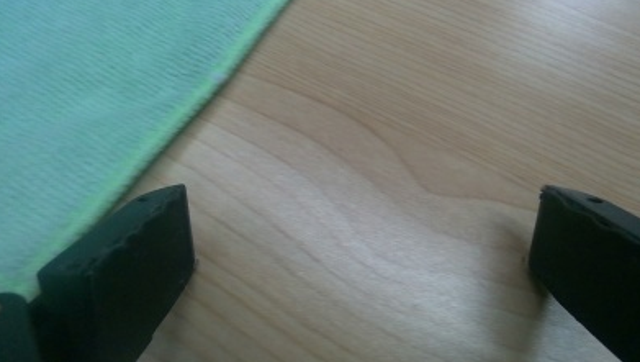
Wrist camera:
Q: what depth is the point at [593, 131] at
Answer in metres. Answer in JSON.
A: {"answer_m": 0.11}
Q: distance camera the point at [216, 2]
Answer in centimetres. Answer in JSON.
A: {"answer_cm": 14}
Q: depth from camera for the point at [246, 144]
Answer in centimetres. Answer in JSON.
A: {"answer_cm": 12}
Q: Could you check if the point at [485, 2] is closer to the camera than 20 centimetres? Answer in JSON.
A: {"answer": true}
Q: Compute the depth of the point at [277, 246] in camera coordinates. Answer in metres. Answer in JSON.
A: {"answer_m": 0.10}
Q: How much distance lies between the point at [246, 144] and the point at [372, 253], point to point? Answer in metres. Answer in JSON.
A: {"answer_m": 0.05}
